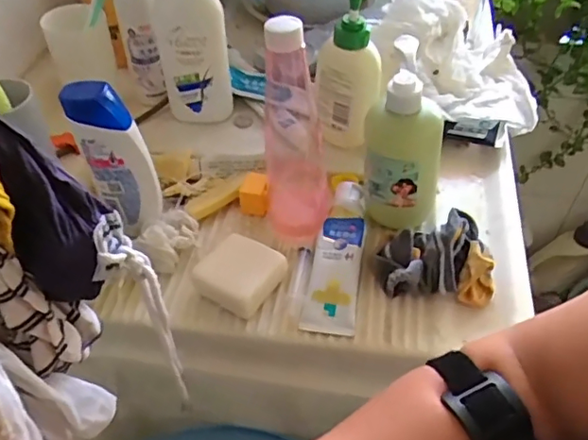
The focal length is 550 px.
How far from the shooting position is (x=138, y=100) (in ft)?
2.268

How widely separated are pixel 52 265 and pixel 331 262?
27.5 cm

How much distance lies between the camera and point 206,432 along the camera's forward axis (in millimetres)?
578

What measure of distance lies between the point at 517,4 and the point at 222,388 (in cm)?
84.6

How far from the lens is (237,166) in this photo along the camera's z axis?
24.43 inches

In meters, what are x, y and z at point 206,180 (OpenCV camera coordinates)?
(-0.097, -0.044, 0.611)

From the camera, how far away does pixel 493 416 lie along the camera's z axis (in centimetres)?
29.5

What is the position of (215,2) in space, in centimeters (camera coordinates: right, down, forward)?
(-8.2, -22.5, 56.8)

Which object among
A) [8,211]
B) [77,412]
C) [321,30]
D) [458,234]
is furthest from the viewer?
[321,30]

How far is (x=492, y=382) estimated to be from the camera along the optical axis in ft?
1.003

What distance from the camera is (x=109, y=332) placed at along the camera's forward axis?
504mm

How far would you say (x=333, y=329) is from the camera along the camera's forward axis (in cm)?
47.5

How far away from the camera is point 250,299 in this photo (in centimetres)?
48.1

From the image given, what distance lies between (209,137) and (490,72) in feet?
1.185

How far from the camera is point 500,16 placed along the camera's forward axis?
3.278ft

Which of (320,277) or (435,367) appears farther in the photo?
(320,277)

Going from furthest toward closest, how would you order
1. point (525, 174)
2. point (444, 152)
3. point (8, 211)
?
point (525, 174)
point (444, 152)
point (8, 211)

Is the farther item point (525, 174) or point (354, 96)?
point (525, 174)

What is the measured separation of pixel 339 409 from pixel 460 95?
381 mm

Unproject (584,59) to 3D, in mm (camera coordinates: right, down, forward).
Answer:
(593, -329, 1122)

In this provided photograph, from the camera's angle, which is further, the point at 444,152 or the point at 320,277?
the point at 444,152

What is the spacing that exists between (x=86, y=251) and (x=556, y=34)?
1.197 metres

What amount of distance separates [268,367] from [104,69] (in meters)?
0.414
